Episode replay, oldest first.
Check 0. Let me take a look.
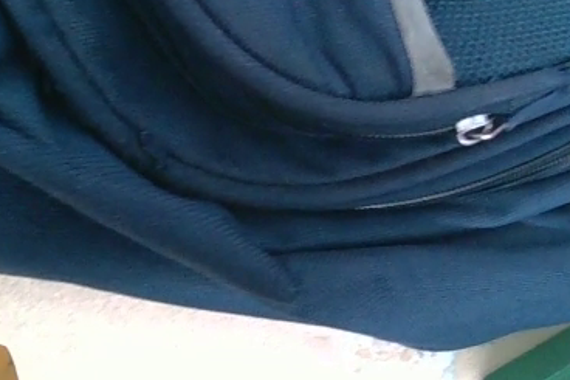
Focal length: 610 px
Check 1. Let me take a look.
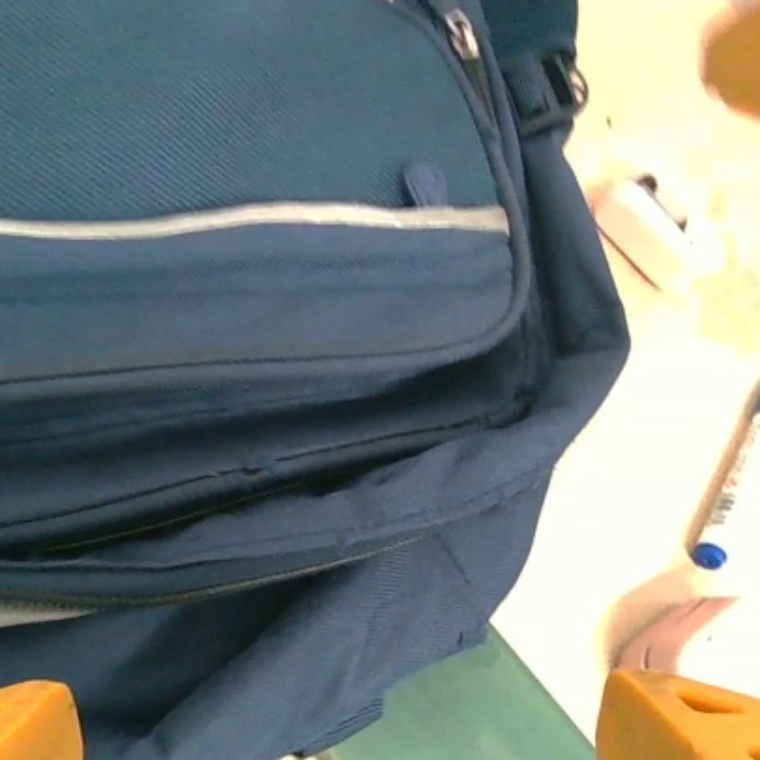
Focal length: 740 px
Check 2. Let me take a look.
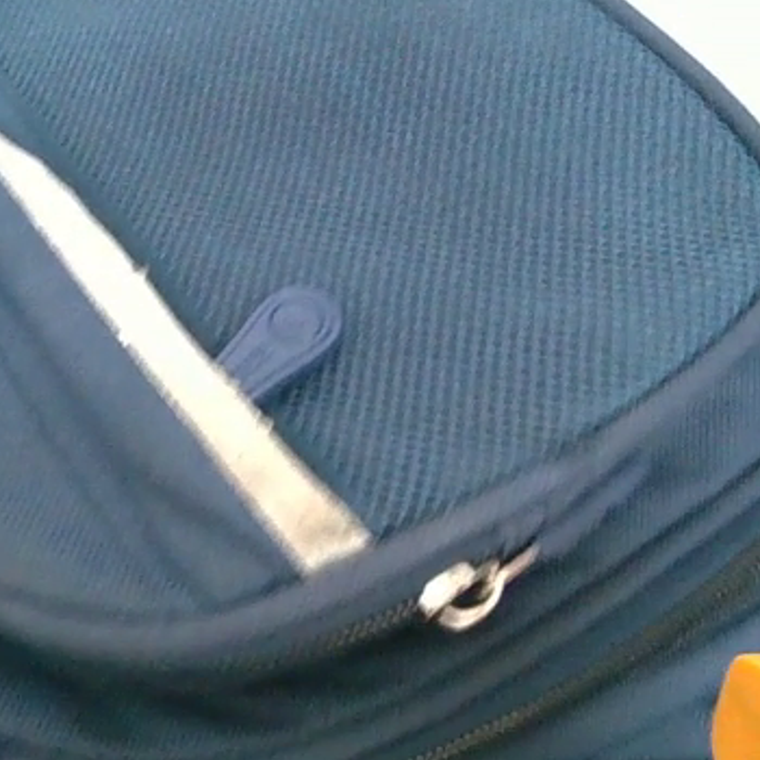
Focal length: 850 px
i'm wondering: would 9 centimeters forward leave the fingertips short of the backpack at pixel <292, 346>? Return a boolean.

False

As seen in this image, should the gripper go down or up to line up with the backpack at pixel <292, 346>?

Up

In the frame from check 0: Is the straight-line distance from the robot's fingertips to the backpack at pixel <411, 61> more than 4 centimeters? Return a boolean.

True

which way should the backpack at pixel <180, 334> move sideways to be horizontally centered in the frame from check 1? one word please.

Right

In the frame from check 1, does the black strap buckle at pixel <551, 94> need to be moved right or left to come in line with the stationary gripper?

Left

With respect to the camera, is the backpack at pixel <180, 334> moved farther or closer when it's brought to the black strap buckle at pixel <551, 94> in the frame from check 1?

Farther

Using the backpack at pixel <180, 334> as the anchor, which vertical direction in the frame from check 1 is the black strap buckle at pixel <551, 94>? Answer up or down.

Up

